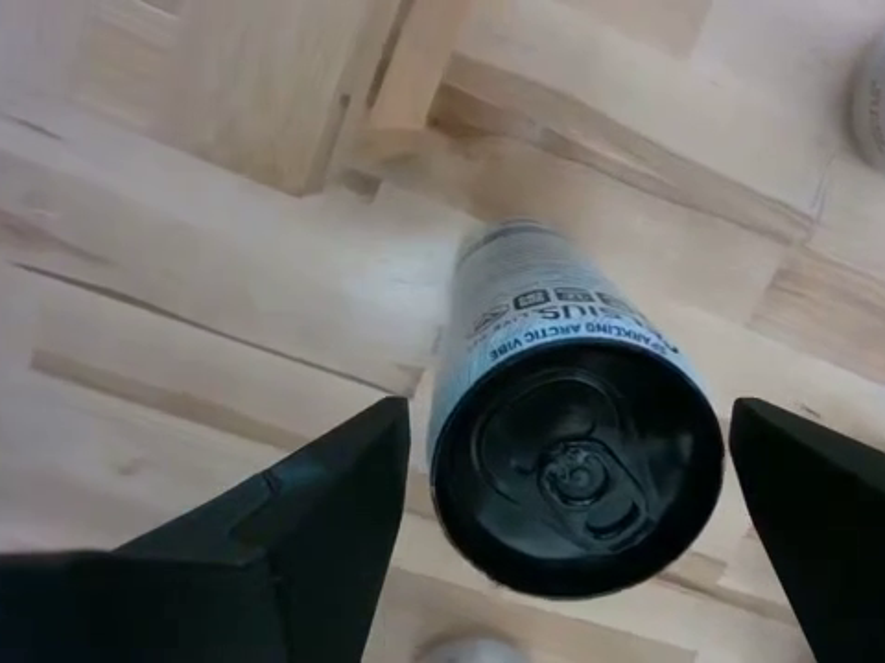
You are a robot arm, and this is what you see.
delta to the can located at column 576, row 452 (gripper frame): 0.2 centimetres to the left; 0.4 centimetres down; 0.1 centimetres back
